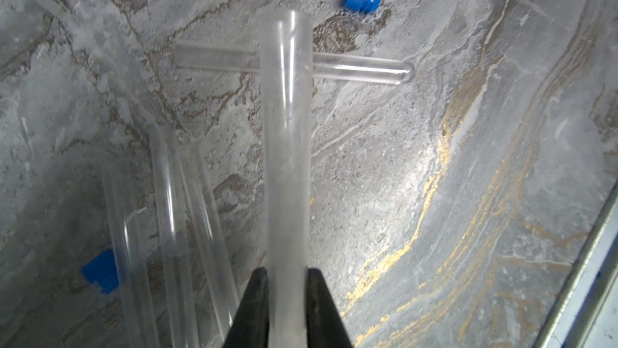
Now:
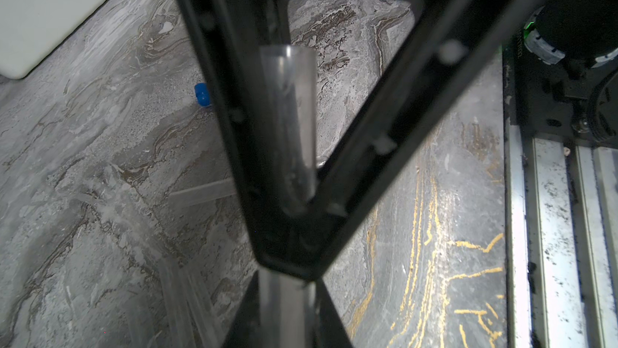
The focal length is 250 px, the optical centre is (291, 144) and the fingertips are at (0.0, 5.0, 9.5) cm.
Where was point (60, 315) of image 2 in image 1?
[14, 150]
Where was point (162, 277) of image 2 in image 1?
[154, 147]
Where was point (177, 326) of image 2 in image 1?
[166, 208]
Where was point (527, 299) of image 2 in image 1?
[579, 305]
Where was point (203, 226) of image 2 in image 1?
[217, 101]
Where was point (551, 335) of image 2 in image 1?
[588, 345]
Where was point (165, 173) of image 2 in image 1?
[172, 9]
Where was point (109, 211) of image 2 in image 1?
[85, 37]
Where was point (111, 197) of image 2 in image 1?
[89, 18]
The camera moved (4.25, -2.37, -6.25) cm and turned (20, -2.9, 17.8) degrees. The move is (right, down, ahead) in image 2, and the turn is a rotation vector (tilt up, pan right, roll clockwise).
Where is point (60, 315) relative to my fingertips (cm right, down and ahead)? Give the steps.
Same point in image 1: (14, 150)
Lens distortion: small
Without the rotation = (14, 150) rotated by (-20, 2.9, -17.8) degrees = (36, 331)
Disparity in x = 36 - 60 = -24 px
Pixels from centre = 36 - 291 = -255 px
Depth = (focal length * move right - pixels from centre * move ahead) / disparity = (250 * 4.25 - (-255) * (-6.25)) / (-24) = (1062.5 - 1593.75) / (-24) = -531.25 / (-24) = 22.1 cm
Right of the camera ≈ -20.4 cm
Down from the camera ≈ 14.2 cm
From the fingertips = (right, down, depth) - fingertips = (-20.4, 14.2, 22.1) - (0.0, 5.0, 9.5) = (-20.4, 9.2, 12.6) cm
Would closing now pinch that exact spot? no
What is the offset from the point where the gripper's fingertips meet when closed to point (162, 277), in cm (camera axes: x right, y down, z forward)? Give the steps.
Same point in image 1: (154, 147)
Lens distortion: small
Without the rotation = (154, 147) rotated by (-20, 2.9, -17.8) degrees = (179, 280)
Disparity in x = 179 - 162 = 17 px
Pixels from centre = 179 - 291 = -112 px
Depth = (focal length * move right - pixels from centre * move ahead) / disparity = (250 * 4.25 - (-112) * (-6.25)) / 17 = (1062.5 - 700) / 17 = 362.5 / 17 = 21.3 cm
Right of the camera ≈ -11.0 cm
Down from the camera ≈ 10.7 cm
From the fingertips = (right, down, depth) - fingertips = (-11.0, 10.7, 21.3) - (0.0, 5.0, 9.5) = (-11.0, 5.7, 11.8) cm
Would closing now pinch that exact spot? no
